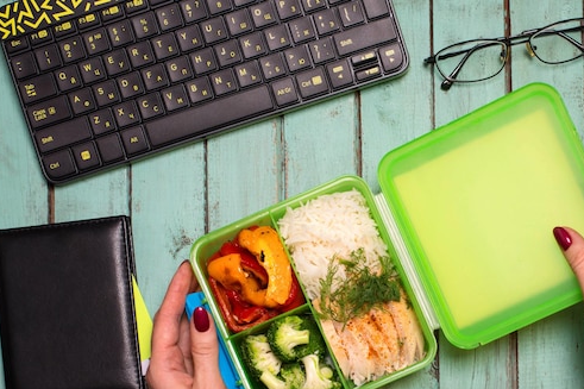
what length is the keyboard key located at 209,117 91 millimeters
